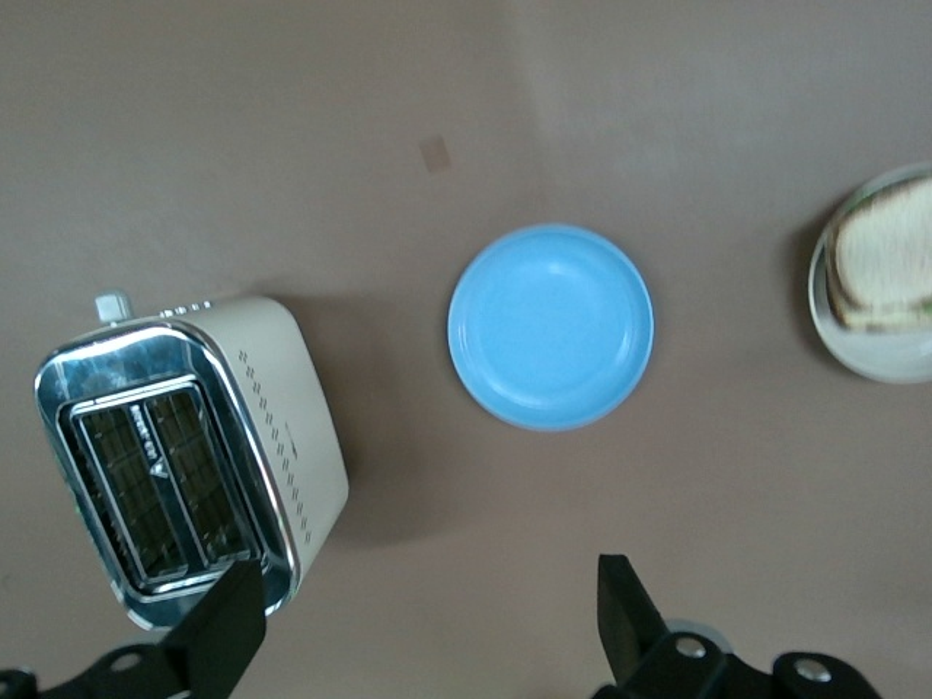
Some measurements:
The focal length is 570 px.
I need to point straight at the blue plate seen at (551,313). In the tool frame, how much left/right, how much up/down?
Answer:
90 mm right / 69 mm up
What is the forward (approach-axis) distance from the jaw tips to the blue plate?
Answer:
Approx. 406 mm
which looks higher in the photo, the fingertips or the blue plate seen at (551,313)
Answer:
The blue plate seen at (551,313)
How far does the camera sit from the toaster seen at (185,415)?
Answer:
Approx. 420 mm
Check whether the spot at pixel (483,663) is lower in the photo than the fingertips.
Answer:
Yes
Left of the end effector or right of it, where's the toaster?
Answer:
Left
